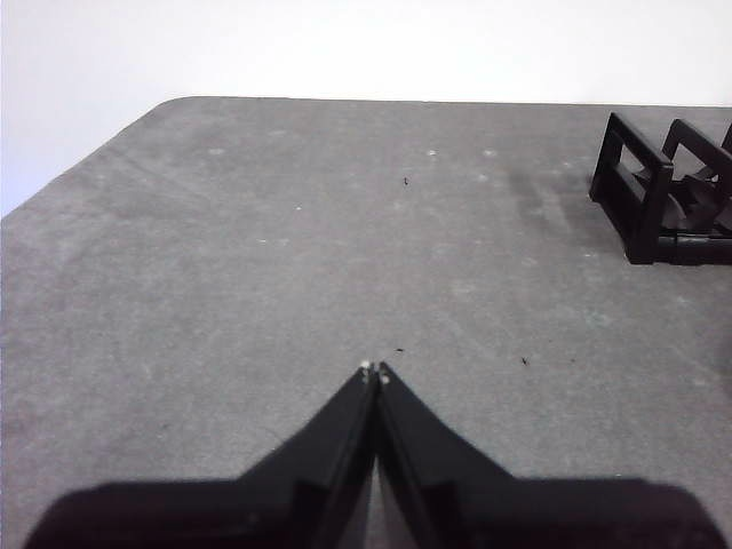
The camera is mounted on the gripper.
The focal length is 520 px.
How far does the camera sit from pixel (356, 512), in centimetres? About 10.2 centimetres.
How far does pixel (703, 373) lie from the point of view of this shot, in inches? It's roughly 11.8 inches from the lens.
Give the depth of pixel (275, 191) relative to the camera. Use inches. I'd say 19.4 inches.
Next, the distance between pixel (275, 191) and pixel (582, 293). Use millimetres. Roughly 287 millimetres in a straight line.
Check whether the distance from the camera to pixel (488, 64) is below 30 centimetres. no
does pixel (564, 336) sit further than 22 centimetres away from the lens yes
